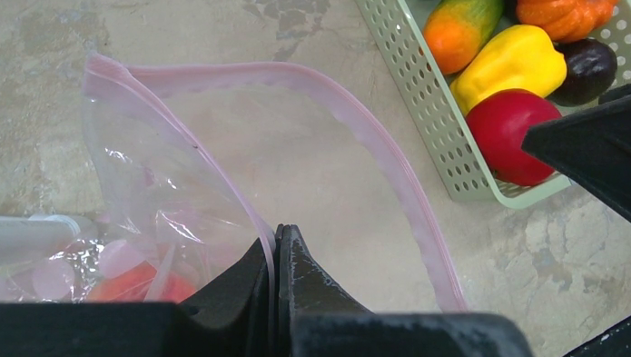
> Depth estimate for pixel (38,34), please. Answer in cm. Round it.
34 cm
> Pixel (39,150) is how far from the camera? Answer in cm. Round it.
32 cm
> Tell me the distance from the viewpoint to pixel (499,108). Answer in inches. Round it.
12 in
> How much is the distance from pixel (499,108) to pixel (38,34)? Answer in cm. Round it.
40 cm
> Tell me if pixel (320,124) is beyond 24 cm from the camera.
Yep
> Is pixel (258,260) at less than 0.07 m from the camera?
Nope
